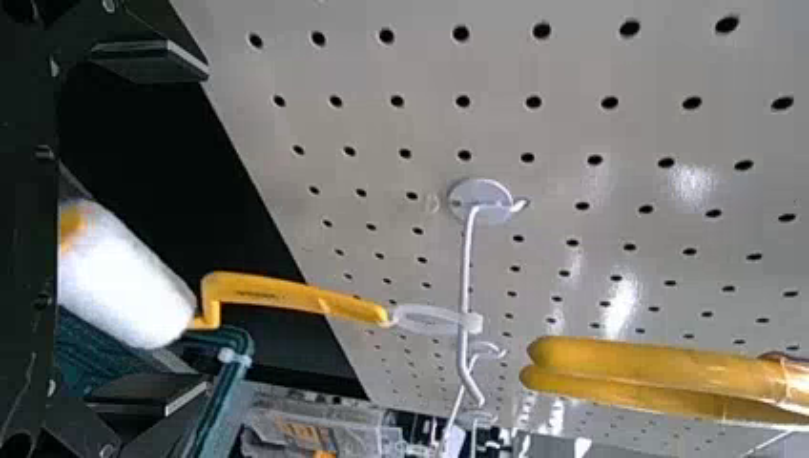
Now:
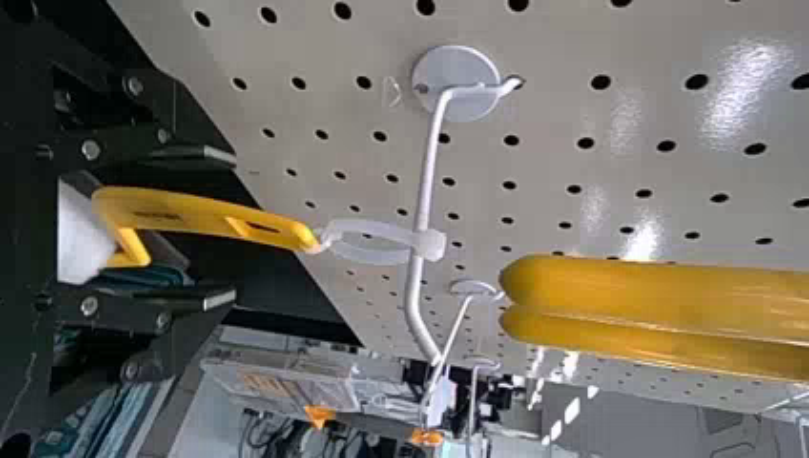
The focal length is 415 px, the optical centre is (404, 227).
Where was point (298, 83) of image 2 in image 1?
[360, 192]
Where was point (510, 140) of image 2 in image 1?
[517, 238]
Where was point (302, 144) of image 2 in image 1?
[354, 233]
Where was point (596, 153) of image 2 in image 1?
[580, 250]
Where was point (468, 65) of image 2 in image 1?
[490, 191]
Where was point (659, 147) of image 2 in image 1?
[624, 248]
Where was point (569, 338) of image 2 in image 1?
[571, 388]
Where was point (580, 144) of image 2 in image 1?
[568, 243]
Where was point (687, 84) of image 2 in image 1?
[641, 210]
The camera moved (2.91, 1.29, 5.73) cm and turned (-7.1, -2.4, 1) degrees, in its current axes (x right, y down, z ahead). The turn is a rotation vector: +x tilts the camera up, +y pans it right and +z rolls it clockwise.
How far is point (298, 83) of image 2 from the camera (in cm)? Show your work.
Match in image 1: (360, 192)
Lens distortion: small
Without the rotation = (360, 192) rotated by (7.1, 2.4, -1) degrees = (376, 140)
Parallax in x = 376 - 298 = 78 px
Pixels from centre = 376 - 404 = -28 px
Depth = (focal length · move right - pixels from centre · move ahead) / parallax = (415 · 2.91 - (-28) · 5.73) / 78 = (1207.65 - (-160.44)) / 78 = 1368.09 / 78 = 17.5 cm
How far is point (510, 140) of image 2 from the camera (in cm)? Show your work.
Match in image 1: (517, 238)
Lens distortion: small
Without the rotation = (517, 238) rotated by (7.1, 2.4, -1) degrees = (536, 184)
Parallax in y = 184 - 140 = 44 px
Pixels from centre = 184 - 227 = -43 px
Depth = (focal length · move down - pixels from centre · move ahead) / parallax = (415 · 1.29 - (-43) · 5.73) / 44 = (535.35 - (-246.39)) / 44 = 781.74 / 44 = 17.8 cm
